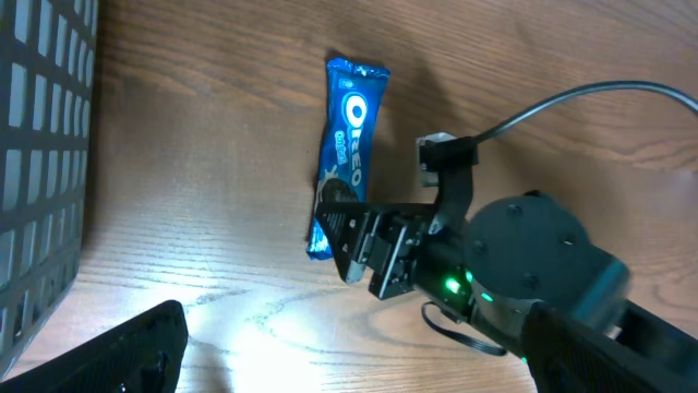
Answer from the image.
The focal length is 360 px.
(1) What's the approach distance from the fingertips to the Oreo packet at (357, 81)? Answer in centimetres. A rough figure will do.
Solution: Roughly 29 centimetres ahead of the tips.
